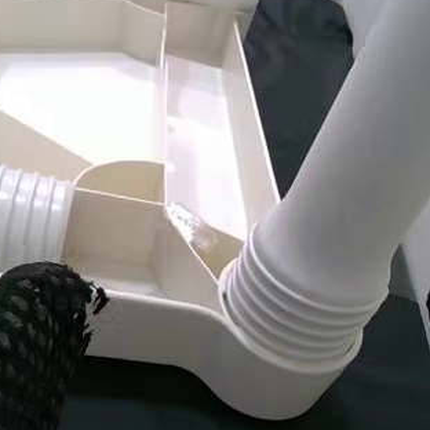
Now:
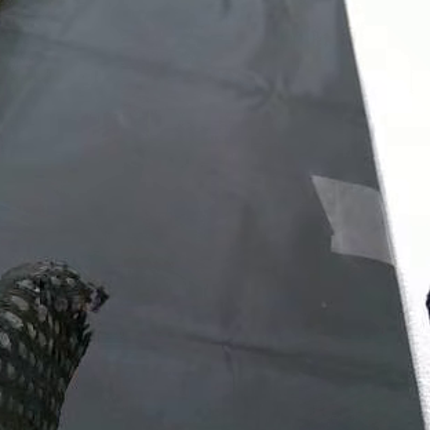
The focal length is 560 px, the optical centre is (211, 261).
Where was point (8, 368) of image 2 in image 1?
on the gripper
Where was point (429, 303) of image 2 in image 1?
on the gripper
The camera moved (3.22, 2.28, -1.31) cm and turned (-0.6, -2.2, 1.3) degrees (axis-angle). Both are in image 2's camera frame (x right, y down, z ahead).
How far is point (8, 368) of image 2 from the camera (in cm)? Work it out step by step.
Match in image 1: it moves with the camera, so can't triangulate
Depth by eye ~ 6.7 cm
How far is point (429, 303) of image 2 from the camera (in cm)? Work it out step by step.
Match in image 1: it moves with the camera, so can't triangulate
Depth by eye ~ 9.9 cm
